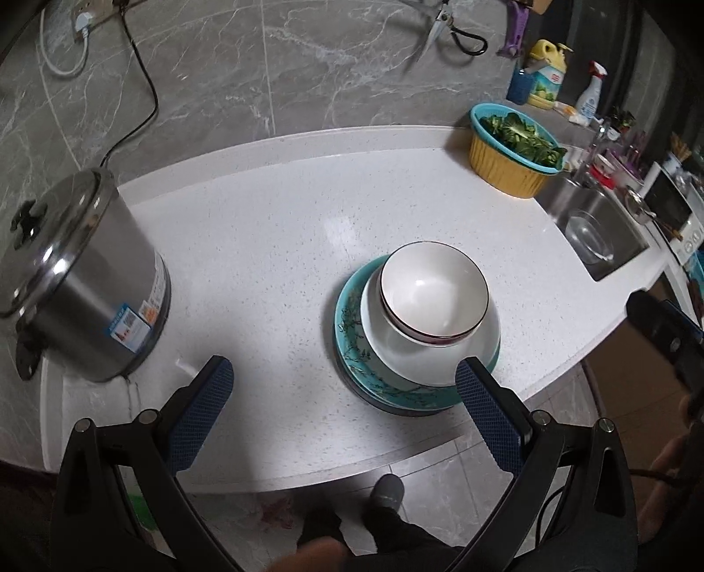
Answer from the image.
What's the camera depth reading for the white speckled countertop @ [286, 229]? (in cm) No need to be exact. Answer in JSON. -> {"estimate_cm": 41}
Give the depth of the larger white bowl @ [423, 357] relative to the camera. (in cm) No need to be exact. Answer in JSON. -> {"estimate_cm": 23}
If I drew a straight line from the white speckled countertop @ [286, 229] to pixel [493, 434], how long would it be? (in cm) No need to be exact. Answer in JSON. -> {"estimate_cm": 39}
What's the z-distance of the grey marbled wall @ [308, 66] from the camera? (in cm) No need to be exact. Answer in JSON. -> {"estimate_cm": 36}
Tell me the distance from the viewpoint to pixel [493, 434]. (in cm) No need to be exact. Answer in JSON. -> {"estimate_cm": 7}
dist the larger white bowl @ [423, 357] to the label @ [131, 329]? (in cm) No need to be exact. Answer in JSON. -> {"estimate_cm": 31}
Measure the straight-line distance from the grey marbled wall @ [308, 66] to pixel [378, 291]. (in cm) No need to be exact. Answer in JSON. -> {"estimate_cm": 42}
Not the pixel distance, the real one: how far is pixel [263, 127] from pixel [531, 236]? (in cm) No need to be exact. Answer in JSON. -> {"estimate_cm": 56}
